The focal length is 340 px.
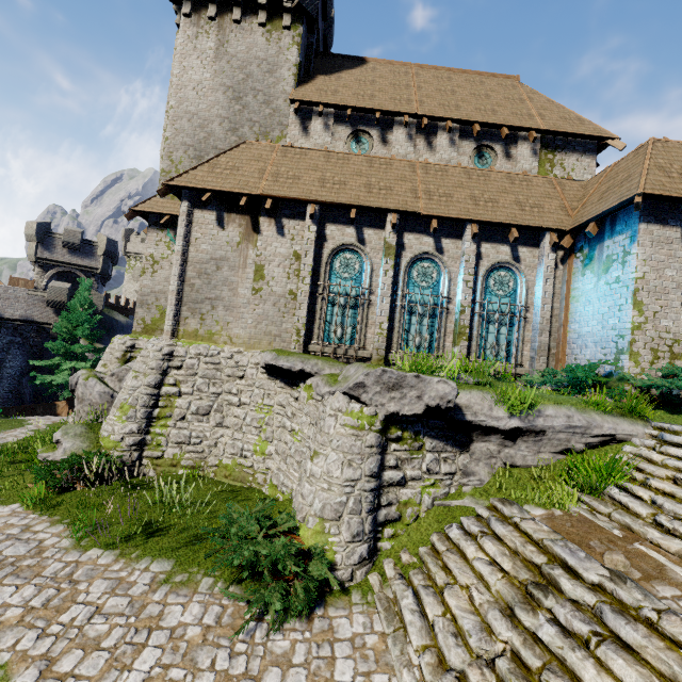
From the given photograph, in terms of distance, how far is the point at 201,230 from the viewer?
1297 cm

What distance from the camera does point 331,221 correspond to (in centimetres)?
1309

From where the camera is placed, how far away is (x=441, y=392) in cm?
727

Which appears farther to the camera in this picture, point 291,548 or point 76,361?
point 76,361

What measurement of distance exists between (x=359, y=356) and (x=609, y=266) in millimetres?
8776

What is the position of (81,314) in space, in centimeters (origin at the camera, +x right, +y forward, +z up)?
(-1937, 2545, 195)

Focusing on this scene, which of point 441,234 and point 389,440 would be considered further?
point 441,234

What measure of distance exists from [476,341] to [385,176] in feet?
24.9

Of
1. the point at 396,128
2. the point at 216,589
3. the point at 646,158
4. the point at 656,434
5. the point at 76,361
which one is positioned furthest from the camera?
the point at 76,361

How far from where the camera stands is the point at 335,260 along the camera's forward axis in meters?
13.1

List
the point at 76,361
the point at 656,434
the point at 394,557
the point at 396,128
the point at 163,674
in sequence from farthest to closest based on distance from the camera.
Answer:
the point at 76,361 → the point at 396,128 → the point at 656,434 → the point at 394,557 → the point at 163,674

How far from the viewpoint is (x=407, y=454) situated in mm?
7848

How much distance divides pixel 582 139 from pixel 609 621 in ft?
64.5

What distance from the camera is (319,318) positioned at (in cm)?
1281

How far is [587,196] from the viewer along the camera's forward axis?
523 inches

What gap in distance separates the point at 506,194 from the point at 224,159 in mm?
11490

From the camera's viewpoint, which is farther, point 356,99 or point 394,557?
point 356,99

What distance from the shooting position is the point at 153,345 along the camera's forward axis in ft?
39.8

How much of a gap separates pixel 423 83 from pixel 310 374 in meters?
17.5

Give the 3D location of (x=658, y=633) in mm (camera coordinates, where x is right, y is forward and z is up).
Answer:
(3744, 4027, -3455)

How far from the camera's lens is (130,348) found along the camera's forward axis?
591 inches

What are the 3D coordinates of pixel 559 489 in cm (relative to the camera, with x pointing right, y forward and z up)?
(456, 709, -309)

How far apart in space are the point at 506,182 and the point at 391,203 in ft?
18.0
